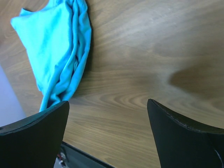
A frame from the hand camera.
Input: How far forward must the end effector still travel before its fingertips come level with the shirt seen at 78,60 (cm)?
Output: approx. 7.9 cm
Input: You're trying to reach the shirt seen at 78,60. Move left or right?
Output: left
